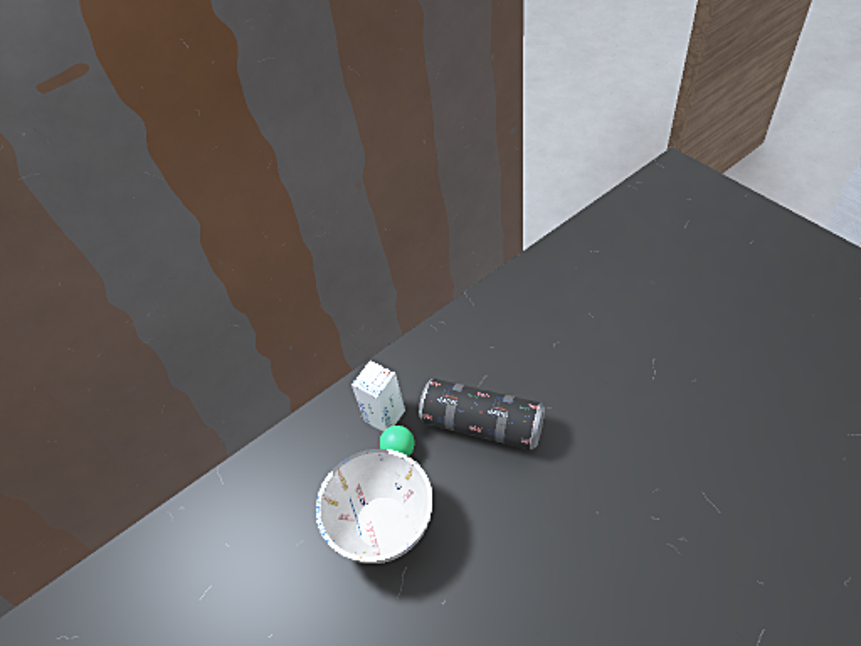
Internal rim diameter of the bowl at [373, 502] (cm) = 11 centimeters
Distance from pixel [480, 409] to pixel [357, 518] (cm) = 18 centimeters
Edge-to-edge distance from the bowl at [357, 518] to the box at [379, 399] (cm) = 5 centimeters
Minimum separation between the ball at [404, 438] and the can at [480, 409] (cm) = 2 centimeters
